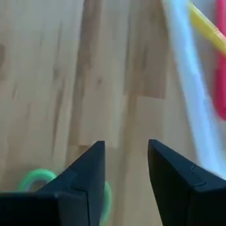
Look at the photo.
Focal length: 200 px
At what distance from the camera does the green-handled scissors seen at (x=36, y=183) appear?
15.0cm
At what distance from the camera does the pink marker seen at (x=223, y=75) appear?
20.1cm
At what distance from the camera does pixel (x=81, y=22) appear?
17.8cm
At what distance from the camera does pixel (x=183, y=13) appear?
20.2cm
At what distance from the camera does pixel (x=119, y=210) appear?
16.9cm
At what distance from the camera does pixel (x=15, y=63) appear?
15.7cm
